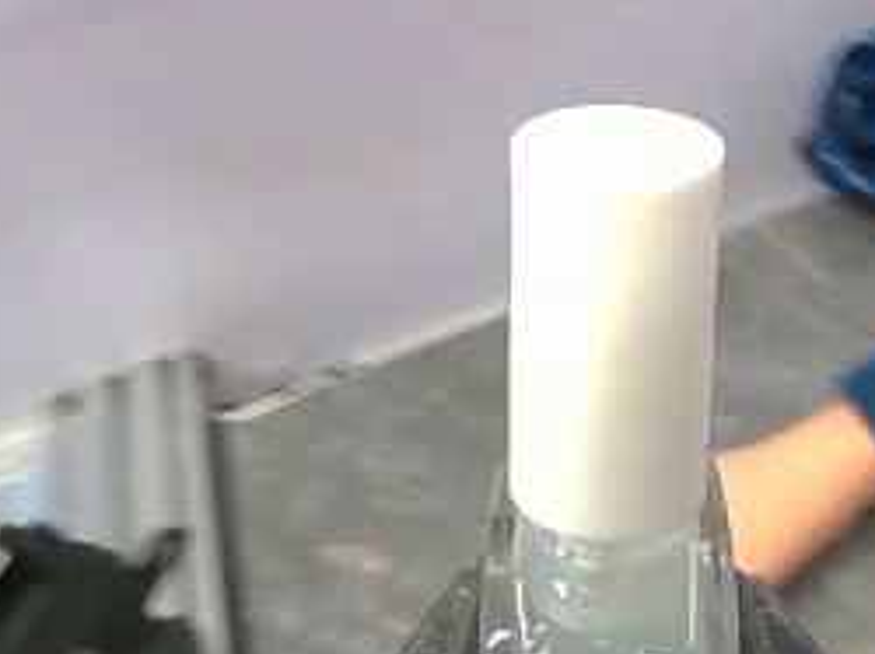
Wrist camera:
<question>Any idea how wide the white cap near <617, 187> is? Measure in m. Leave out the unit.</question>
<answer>0.015</answer>
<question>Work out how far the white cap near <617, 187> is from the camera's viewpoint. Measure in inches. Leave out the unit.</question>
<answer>3.8</answer>
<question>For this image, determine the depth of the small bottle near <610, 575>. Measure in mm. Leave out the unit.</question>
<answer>110</answer>
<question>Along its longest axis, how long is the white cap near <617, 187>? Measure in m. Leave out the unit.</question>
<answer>0.034</answer>
